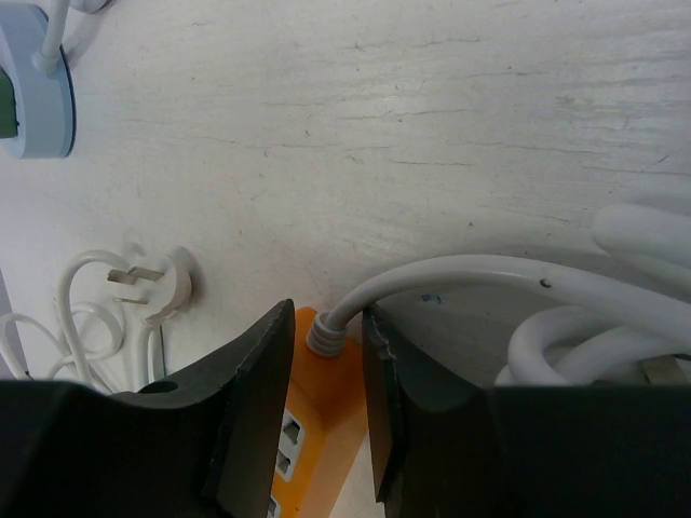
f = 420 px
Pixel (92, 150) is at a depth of 0.279 m.
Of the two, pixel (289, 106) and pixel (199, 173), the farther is pixel (199, 173).
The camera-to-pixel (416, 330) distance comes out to 0.139 m.
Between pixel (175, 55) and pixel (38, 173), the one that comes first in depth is pixel (175, 55).
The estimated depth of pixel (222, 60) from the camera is 0.169 m.
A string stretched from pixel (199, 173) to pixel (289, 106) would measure 0.071 m.
